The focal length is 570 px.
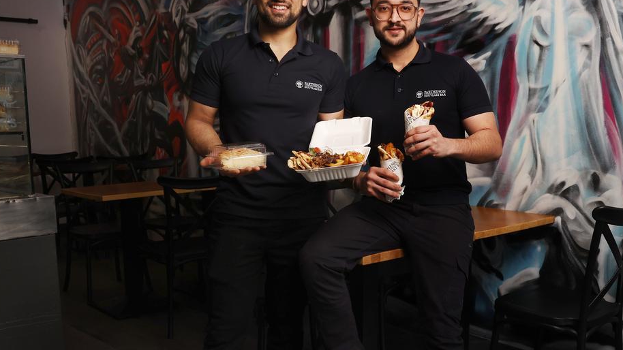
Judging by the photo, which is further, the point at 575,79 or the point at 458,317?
the point at 575,79

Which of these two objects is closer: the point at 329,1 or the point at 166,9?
the point at 329,1

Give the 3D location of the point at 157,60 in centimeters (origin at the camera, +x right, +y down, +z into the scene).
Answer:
(-147, -111, 565)

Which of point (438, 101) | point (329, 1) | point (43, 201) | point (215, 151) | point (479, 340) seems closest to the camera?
point (215, 151)

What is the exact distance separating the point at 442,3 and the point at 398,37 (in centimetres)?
109

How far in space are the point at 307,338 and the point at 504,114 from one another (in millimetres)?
1650

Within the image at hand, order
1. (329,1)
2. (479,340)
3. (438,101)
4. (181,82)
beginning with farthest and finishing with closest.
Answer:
(181,82), (329,1), (479,340), (438,101)

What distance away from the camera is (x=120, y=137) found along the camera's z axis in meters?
6.40

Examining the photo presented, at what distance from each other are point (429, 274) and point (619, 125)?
1.15 meters

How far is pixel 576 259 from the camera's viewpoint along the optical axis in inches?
99.4

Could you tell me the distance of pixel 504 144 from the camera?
276 centimetres

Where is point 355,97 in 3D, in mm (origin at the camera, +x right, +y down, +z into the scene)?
(170, -299, 2192)

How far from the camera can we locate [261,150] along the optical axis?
5.79ft

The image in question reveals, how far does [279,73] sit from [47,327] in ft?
4.80

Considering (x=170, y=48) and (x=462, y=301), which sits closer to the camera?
(x=462, y=301)

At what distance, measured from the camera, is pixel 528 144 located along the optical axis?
8.78 feet

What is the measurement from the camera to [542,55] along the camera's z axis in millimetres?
2592

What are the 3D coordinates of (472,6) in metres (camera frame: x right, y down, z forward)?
(0.82, -0.86, 2.88)

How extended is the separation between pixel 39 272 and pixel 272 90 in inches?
50.8

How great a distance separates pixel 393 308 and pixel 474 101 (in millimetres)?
1712

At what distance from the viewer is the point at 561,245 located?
258 cm

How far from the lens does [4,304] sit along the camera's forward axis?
2341mm

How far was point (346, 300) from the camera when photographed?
73.5 inches
